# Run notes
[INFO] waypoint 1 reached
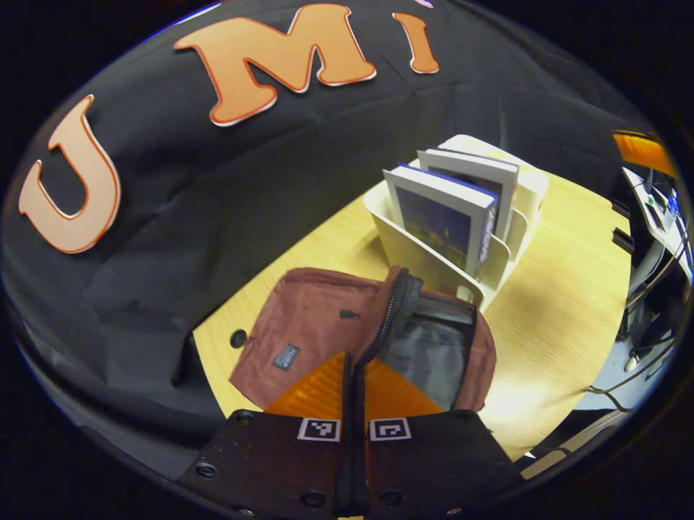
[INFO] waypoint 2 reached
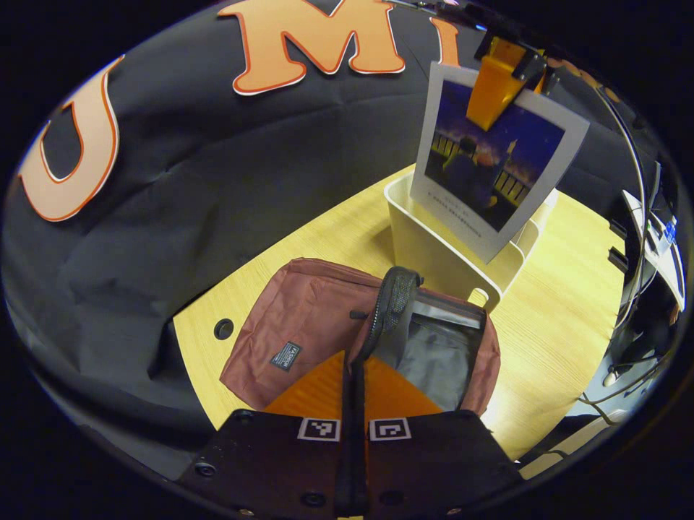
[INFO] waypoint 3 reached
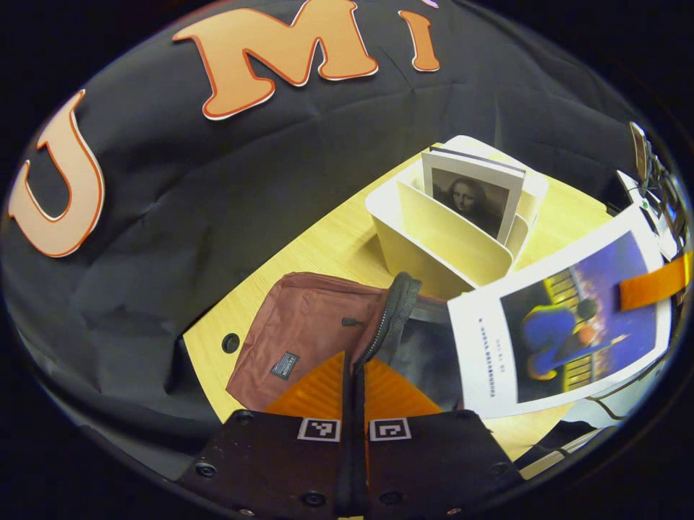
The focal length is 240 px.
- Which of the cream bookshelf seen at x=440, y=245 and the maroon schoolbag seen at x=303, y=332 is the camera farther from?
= cream bookshelf
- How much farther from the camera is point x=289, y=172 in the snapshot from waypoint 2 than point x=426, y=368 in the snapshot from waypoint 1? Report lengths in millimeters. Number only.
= 122
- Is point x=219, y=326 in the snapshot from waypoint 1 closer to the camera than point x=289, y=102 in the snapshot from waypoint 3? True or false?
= false
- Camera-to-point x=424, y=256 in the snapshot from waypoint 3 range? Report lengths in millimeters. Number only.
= 317
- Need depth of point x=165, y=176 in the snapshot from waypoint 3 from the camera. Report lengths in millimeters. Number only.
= 273
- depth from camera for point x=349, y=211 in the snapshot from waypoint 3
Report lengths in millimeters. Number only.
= 637
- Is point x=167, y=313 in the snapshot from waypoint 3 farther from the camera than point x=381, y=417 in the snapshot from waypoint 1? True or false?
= true
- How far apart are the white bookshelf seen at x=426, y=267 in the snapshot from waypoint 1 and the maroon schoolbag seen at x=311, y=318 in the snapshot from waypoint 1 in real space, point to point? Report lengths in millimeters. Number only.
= 215
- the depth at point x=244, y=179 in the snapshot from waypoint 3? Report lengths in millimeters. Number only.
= 390
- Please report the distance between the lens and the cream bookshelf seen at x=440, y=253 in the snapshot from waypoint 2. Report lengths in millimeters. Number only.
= 317
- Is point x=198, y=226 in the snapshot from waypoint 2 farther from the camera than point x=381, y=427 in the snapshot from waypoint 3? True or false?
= true
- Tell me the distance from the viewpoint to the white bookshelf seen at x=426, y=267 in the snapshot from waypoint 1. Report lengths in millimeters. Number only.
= 358
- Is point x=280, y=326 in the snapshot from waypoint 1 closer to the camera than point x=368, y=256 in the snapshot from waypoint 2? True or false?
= true
